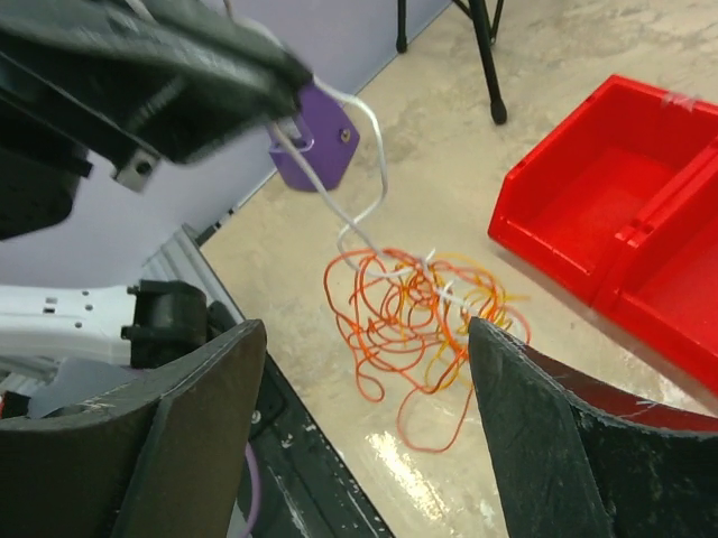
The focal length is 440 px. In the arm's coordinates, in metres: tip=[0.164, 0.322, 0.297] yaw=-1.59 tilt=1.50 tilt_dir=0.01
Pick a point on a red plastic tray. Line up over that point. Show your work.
Red plastic tray: pixel (604, 207)
Where the gripper would land: (516, 476)
Offset right in the picture ≈ 0.131 m
Offset up in the picture ≈ 0.230 m
Picture right, in the arm's axes = (cos(yaw), sin(yaw)) = (cos(-1.59), sin(-1.59)) = (-0.019, -1.000)
Picture up, in the arm's axes = (-sin(yaw), cos(yaw)) = (1.000, -0.019)
Move = offset right × picture right + offset up × picture up = 0.131 × (-0.019, -1.000) + 0.230 × (1.000, -0.019) = (0.228, -0.135) m
Goal = tip + move = (0.164, 0.322) + (0.228, -0.135) = (0.392, 0.187) m
Distance to move = √(0.228² + (-0.135)²) = 0.265 m
Lined up before the move (within 0.02 m)? 0.265 ≥ 0.02, so no
